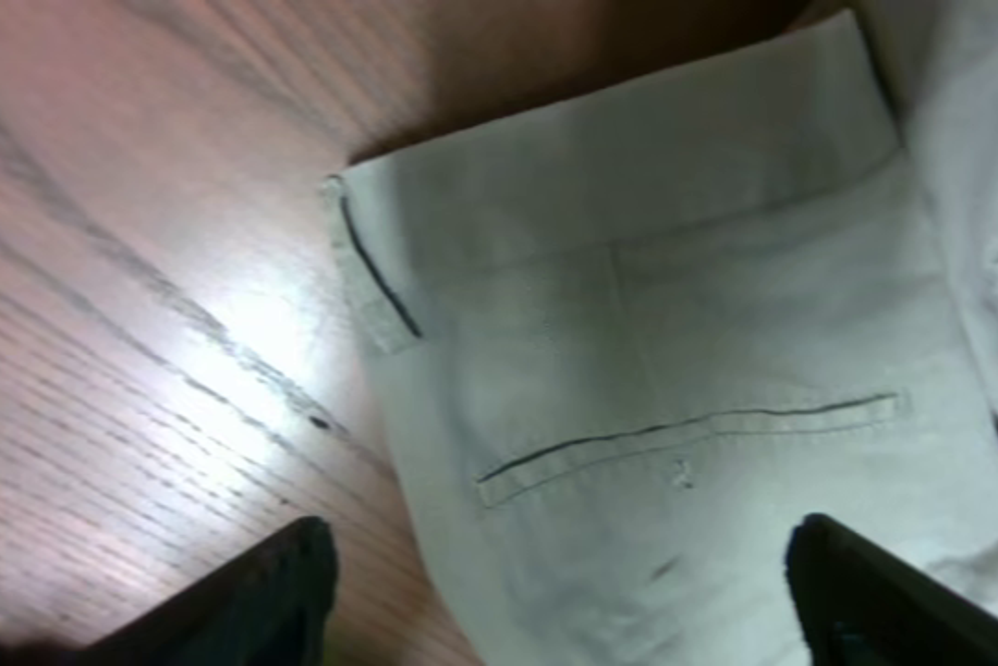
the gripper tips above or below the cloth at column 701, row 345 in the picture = below
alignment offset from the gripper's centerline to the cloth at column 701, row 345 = 4.8 centimetres right; 2.3 centimetres down
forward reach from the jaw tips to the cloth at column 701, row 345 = 11.6 centimetres
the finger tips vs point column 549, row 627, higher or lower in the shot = higher
